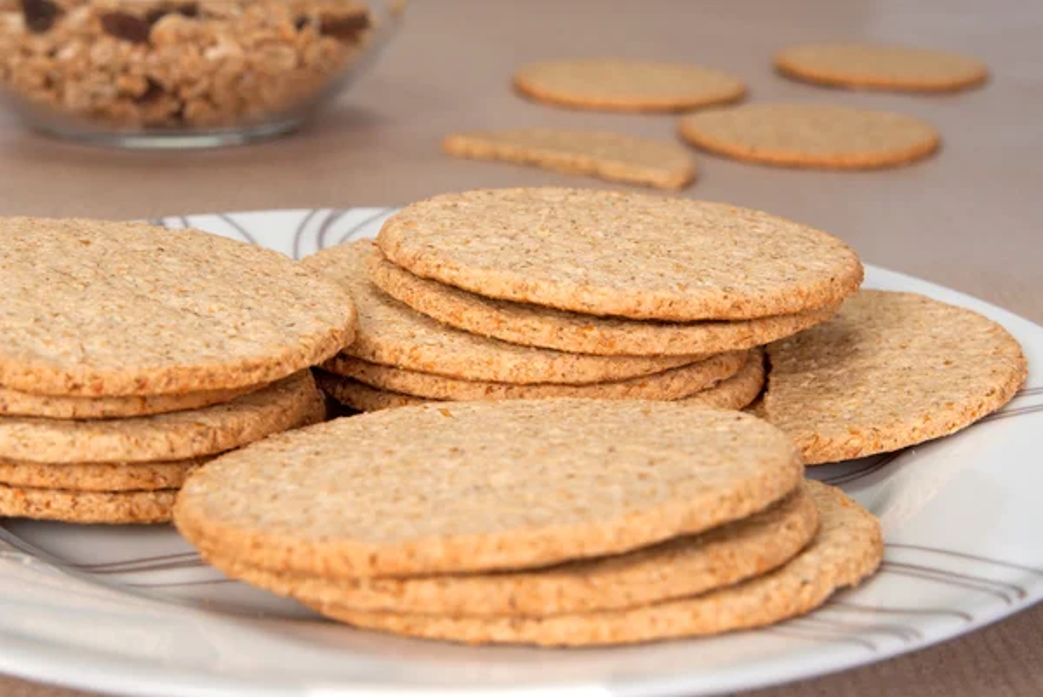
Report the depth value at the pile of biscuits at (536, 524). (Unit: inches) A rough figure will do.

9 in

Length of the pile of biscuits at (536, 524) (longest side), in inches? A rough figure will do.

3 in

